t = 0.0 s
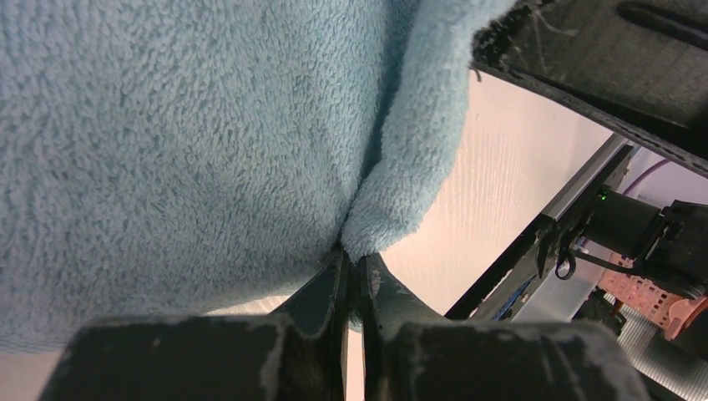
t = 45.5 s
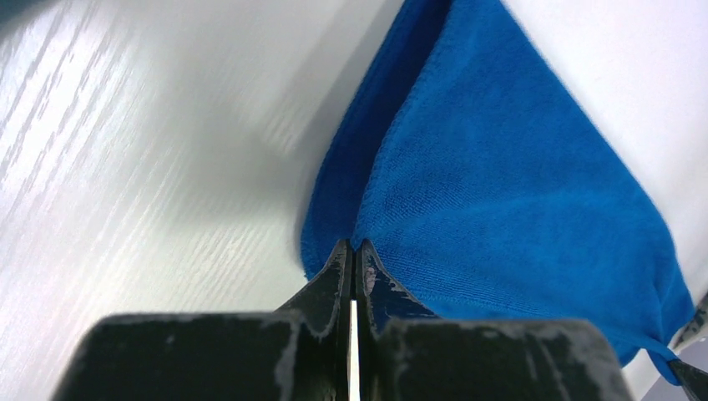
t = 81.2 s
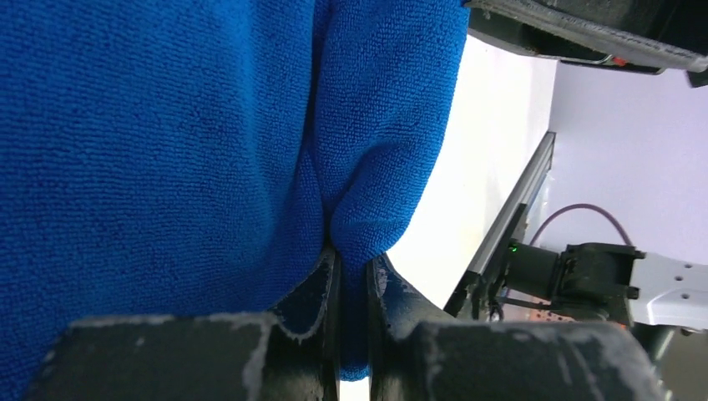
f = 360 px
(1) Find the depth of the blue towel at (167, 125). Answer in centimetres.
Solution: 8.9
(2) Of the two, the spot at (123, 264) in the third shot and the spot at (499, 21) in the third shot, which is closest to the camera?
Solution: spot at (123, 264) in the third shot
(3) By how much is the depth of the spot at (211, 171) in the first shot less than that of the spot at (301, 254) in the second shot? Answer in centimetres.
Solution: 7.9
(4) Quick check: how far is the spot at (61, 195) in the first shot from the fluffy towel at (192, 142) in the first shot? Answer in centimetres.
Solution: 2.9
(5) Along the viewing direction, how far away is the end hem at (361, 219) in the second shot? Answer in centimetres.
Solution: 17.8
